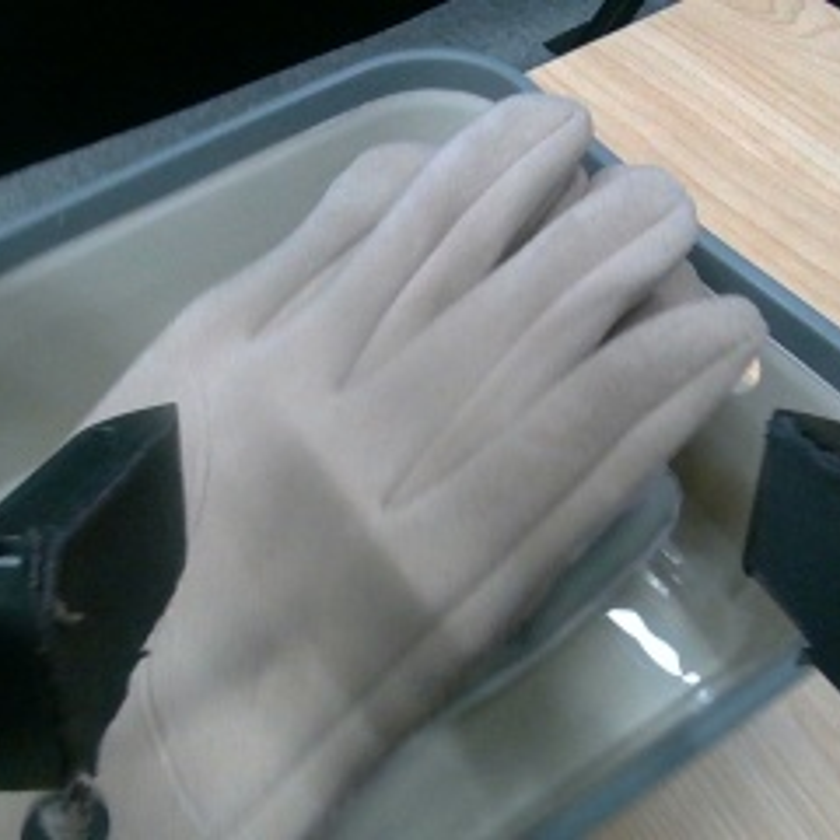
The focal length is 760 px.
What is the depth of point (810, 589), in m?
0.083
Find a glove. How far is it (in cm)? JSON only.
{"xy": [439, 376], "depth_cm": 13.9}
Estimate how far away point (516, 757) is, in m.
0.203
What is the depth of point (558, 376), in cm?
14.0
